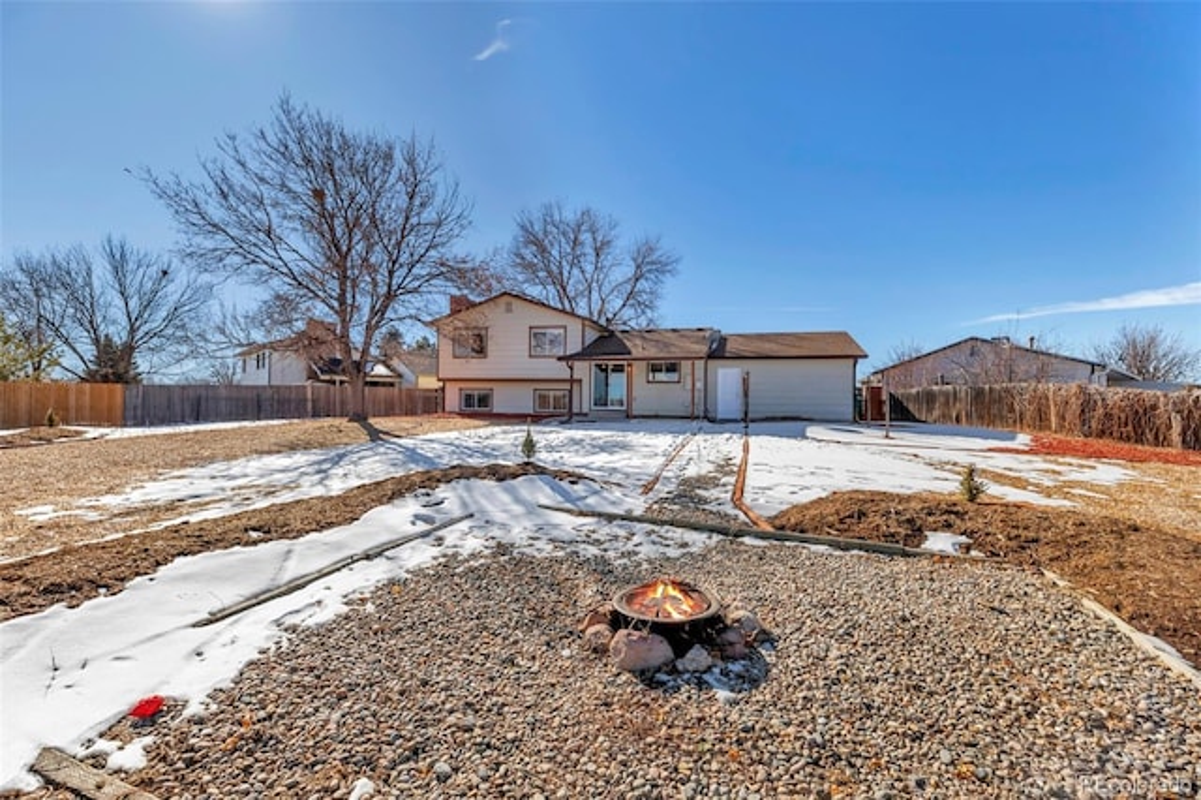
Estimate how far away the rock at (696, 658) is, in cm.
257.2
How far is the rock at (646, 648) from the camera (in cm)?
260.7
